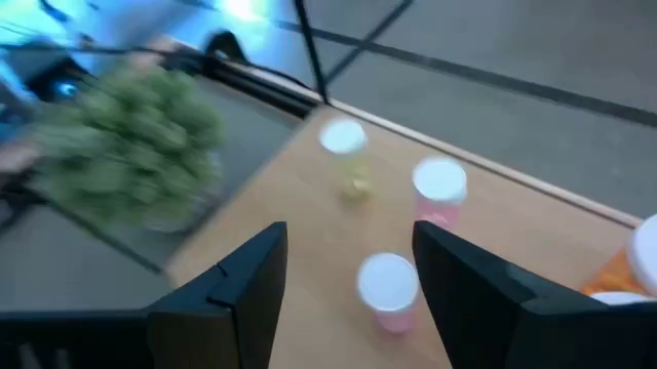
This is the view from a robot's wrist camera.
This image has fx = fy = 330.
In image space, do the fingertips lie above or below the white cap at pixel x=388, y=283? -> above
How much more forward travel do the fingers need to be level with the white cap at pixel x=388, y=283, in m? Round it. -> 0.03
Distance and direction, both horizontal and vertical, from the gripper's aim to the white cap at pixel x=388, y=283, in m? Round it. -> 0.02 right, 0.04 down
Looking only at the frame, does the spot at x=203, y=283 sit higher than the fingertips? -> no
